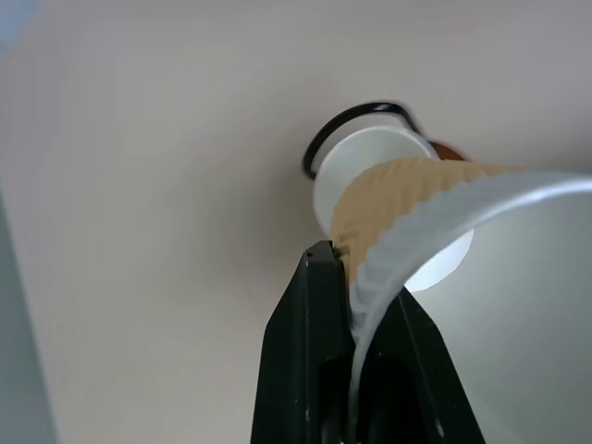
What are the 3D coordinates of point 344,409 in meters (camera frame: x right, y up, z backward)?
(0.008, -0.031, -0.060)

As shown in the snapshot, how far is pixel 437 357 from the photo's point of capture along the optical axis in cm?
6.1

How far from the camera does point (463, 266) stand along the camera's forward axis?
12.5 centimetres

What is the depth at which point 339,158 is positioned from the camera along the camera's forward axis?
201 mm

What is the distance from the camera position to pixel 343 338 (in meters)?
0.061

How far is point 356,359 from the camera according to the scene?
6.1 centimetres

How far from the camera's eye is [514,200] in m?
0.069

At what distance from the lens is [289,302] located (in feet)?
0.226

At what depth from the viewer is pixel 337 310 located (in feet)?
0.213

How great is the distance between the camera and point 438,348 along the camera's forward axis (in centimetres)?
6.2
